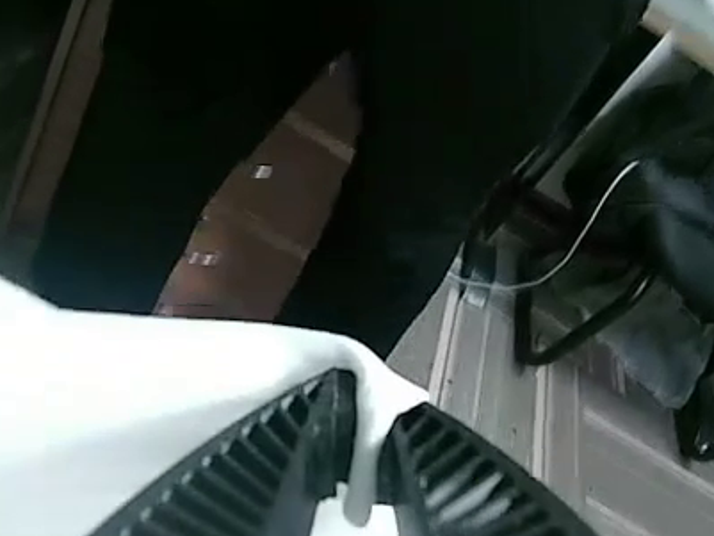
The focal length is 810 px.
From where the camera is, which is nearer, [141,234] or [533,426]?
[141,234]

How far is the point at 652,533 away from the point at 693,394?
37.8cm

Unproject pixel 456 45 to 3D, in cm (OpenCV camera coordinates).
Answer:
(6.8, -15.1, 54.7)

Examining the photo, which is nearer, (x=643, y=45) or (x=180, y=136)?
(x=180, y=136)

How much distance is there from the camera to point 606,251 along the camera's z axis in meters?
1.51

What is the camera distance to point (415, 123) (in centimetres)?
60.9

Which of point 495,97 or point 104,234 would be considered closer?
point 495,97

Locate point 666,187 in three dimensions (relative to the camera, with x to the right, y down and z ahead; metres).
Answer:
(0.559, -0.145, 1.449)

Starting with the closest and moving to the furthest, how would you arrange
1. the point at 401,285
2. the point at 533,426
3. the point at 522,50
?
the point at 522,50 → the point at 401,285 → the point at 533,426

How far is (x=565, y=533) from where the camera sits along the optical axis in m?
0.10

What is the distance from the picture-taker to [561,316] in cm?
155.6

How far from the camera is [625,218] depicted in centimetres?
144.7

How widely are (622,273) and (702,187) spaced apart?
0.22m

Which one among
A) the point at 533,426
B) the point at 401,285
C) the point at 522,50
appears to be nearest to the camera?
the point at 522,50

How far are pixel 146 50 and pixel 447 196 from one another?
10.24 inches

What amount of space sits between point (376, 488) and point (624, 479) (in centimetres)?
132.0

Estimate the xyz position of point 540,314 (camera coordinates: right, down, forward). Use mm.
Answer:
(349, 88, 1527)

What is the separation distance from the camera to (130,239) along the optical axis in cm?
74.9

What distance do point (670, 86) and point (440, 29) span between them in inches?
44.25

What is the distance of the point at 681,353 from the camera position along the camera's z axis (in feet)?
5.34

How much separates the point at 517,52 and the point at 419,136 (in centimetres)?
10.5

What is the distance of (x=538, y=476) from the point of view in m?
1.24

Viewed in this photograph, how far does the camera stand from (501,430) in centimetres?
127.0
